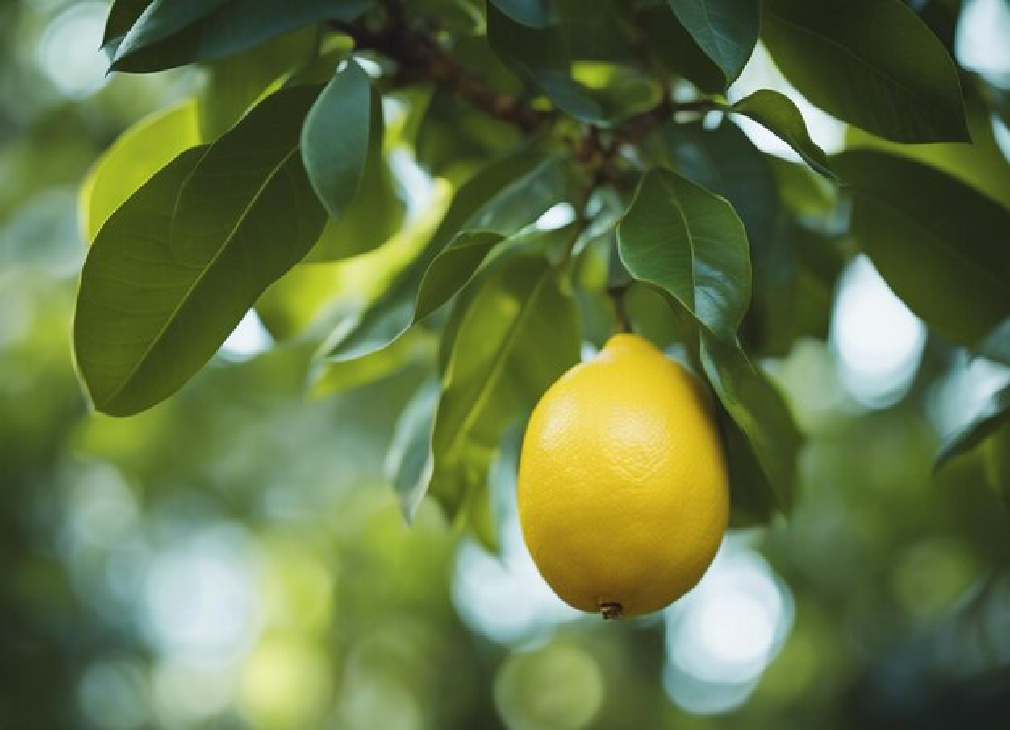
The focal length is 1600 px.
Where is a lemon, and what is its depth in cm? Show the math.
Location: (621, 483)
Edges: (618, 616), (628, 335)
Size in the image = sqrt((628 - 618)**2 + (616 - 335)**2) = 281 px
True size ~ 8.2 cm
Depth = focal length * true size / size in the image = 1600 * 8.2 / 281 = 46.7 cm
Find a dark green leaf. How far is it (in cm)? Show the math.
Location: (194, 257)
Edges: (91, 393), (313, 92)
Size in the image = sqrt((313 - 91)**2 + (393 - 92)**2) = 374 px
True size ~ 11.6 cm
Depth = focal length * true size / size in the image = 1600 * 11.6 / 374 = 49.6 cm
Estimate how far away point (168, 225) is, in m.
0.490
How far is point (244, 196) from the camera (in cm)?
49.3
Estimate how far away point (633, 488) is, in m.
0.458
